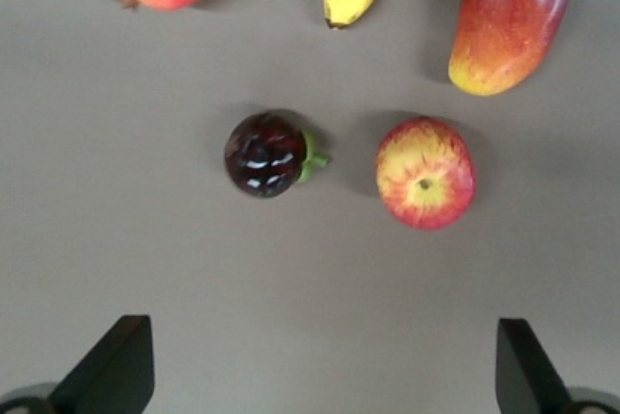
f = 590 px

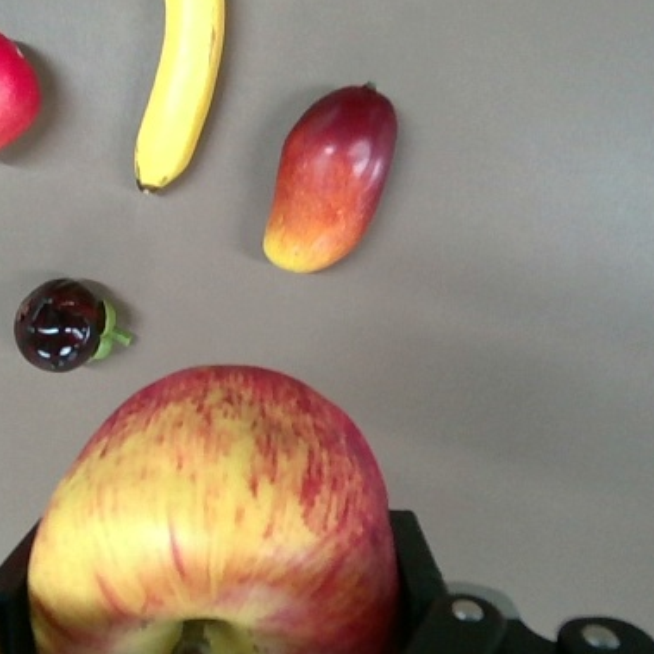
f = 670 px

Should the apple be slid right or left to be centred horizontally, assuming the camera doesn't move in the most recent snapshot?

Right

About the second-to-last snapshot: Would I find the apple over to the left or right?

Right

